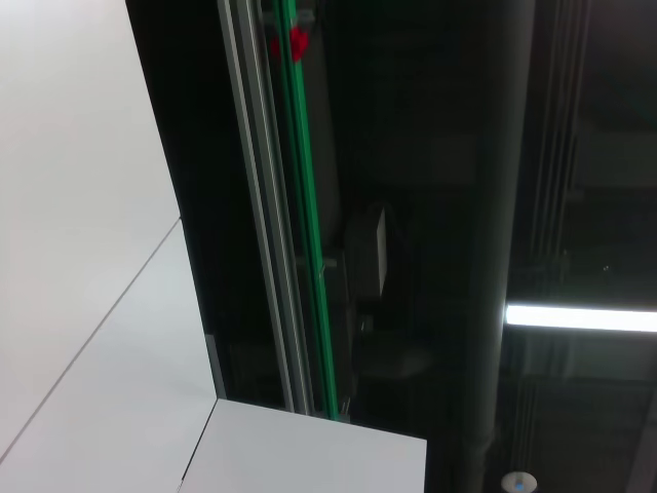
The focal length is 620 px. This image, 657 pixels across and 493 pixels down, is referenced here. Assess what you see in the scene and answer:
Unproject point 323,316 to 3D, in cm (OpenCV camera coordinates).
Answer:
(0.8, 24.4, 225.4)

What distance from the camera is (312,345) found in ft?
7.582

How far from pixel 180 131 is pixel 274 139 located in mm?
353

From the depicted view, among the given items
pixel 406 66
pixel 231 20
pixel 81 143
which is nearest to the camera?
pixel 81 143

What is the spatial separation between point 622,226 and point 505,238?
424mm

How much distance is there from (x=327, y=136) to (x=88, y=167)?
167.4cm

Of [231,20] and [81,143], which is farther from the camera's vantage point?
[231,20]

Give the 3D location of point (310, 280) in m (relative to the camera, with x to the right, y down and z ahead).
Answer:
(-0.039, 0.110, 2.173)

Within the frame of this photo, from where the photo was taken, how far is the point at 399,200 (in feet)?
7.951

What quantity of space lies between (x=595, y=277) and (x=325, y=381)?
1148mm

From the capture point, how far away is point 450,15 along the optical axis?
2066 millimetres

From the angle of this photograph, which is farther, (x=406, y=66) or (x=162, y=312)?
(x=406, y=66)

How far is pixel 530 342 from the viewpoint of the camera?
2767mm

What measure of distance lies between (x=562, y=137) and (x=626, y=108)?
22.0 centimetres

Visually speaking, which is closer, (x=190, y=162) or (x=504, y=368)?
(x=190, y=162)

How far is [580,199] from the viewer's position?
2.341 meters

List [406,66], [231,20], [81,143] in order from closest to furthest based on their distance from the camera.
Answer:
1. [81,143]
2. [231,20]
3. [406,66]

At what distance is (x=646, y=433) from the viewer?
2.933 metres

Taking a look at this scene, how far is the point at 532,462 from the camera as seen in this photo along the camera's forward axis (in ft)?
10.429

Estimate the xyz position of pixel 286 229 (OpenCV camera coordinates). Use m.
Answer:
(-0.113, -0.064, 2.018)

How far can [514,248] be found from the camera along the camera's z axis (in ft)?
8.185

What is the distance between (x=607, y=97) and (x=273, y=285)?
4.238ft

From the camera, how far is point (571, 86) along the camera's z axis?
213.6cm
